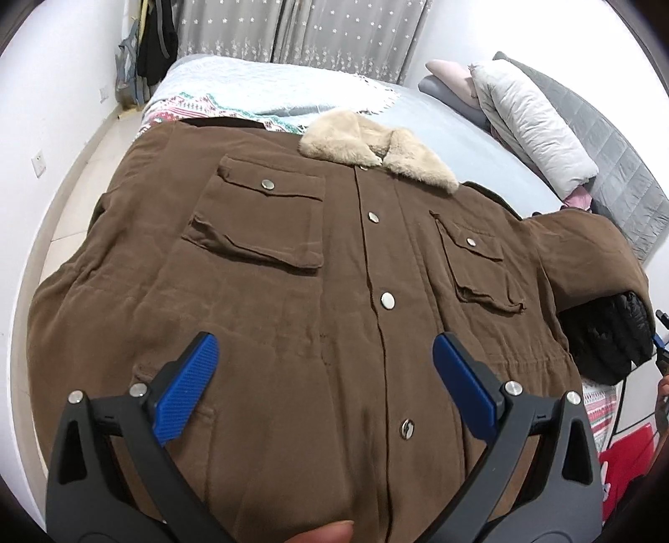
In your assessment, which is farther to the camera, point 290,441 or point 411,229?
point 411,229

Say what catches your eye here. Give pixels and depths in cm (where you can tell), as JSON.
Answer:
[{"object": "cream fur collar", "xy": [376, 148], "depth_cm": 38.0}, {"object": "pale quilt", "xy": [259, 87], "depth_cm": 54.5}, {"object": "black puffer jacket", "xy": [610, 334]}, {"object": "grey headboard", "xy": [618, 138]}, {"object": "large brown coat", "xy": [292, 267], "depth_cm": 20.4}]

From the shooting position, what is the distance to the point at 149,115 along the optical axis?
0.343 meters

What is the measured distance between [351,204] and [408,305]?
0.129 m

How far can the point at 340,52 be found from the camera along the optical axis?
5.444 feet

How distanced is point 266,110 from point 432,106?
0.881m

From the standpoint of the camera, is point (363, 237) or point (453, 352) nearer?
point (453, 352)

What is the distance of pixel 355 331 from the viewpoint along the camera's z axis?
0.183 m

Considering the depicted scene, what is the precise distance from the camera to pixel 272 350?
0.510 ft

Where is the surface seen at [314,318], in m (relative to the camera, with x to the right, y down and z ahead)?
(-0.008, 0.038, 0.181)

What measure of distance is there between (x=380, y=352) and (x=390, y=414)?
0.047m

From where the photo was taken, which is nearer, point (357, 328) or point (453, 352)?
point (453, 352)

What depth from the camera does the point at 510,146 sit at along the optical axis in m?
1.022

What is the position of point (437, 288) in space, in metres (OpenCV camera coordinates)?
(0.109, 0.022, 0.230)

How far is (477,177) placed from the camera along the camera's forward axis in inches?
19.34

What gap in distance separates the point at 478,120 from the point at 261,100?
53.32 inches

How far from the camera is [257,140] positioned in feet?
1.026

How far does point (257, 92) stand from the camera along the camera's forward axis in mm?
513
